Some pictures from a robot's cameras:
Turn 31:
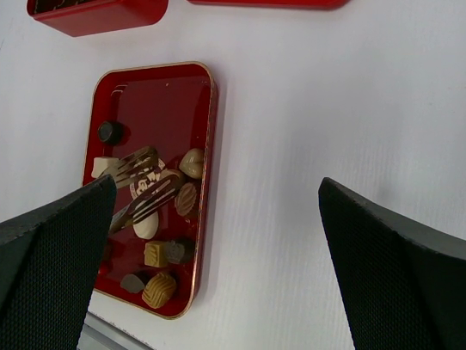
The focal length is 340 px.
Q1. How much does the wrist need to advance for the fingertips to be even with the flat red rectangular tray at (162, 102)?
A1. 18.3 centimeters.

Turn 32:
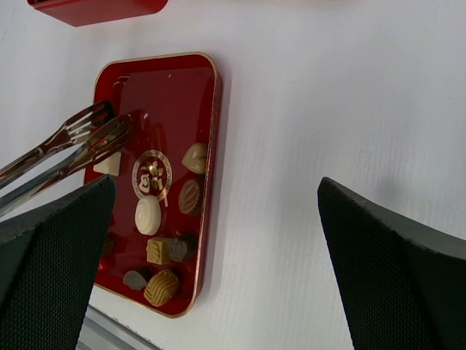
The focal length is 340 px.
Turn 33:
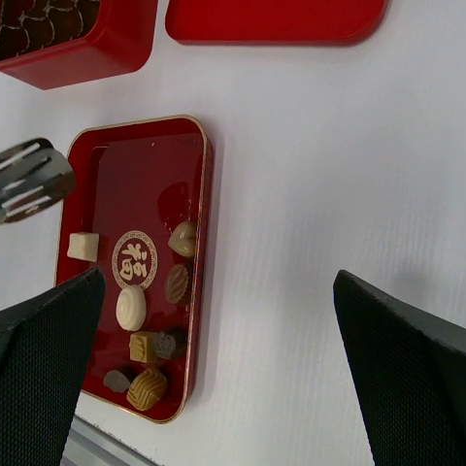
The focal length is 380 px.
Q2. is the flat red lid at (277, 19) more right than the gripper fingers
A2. Yes.

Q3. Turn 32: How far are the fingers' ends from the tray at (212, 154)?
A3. 15.2 centimeters.

